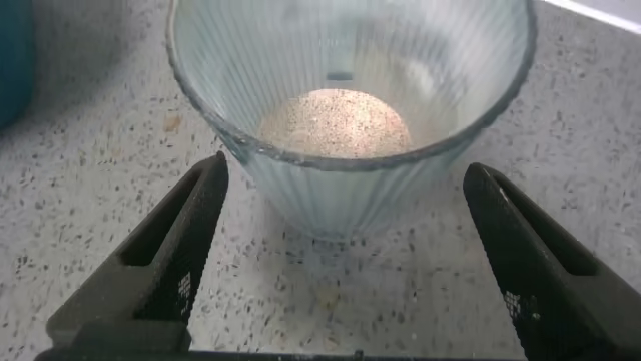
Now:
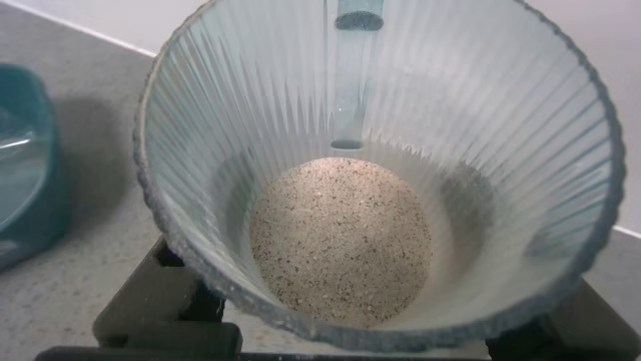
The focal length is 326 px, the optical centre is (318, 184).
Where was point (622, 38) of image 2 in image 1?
out of view
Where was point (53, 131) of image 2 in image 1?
out of view
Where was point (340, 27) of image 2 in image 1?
out of view
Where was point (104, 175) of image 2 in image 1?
[89, 35]
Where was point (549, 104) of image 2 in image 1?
out of view
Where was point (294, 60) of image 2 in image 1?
out of view
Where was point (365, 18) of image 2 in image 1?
out of view
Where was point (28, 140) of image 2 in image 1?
out of view
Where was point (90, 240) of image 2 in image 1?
[64, 127]
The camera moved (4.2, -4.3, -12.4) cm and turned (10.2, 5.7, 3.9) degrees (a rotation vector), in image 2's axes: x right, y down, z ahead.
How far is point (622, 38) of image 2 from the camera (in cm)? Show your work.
Match in image 1: out of view, so can't triangulate
Estimated depth: about 21.5 cm
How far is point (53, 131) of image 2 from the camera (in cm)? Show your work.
Match in image 1: out of view, so can't triangulate
Estimated depth: about 27.5 cm
